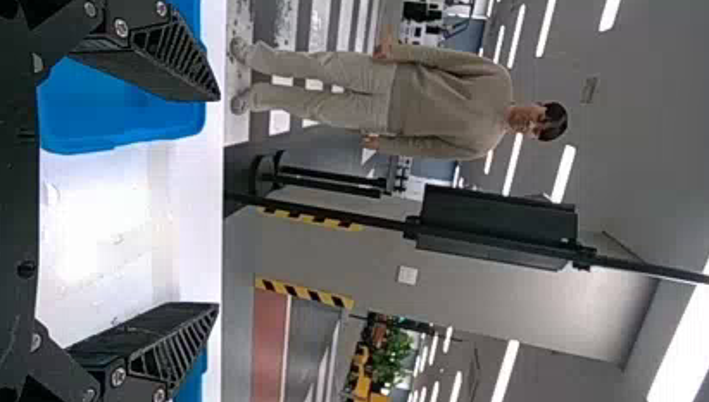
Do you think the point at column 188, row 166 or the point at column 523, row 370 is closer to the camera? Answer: the point at column 188, row 166
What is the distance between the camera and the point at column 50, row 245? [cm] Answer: around 41 cm
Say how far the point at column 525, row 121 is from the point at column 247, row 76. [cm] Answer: around 161 cm
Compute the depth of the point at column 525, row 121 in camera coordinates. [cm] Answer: around 184 cm
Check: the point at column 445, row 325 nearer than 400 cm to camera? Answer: yes
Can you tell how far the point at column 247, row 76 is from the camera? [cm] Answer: around 229 cm
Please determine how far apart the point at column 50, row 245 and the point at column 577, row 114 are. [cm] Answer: around 469 cm
